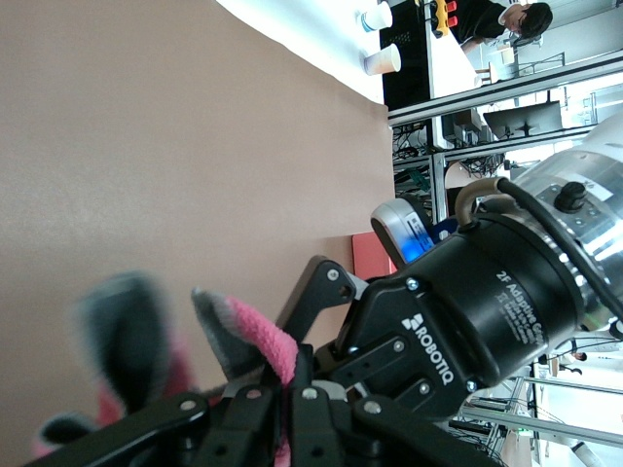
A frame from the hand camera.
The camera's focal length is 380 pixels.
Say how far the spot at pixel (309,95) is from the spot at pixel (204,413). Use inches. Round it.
Approximately 32 inches
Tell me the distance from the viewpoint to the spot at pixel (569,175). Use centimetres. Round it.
Approximately 19 centimetres
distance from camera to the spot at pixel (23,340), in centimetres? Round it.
Approximately 38 centimetres
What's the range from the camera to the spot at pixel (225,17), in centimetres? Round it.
Approximately 64 centimetres
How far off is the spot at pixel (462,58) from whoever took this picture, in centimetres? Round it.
Approximately 223 centimetres
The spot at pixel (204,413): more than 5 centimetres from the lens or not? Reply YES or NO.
YES
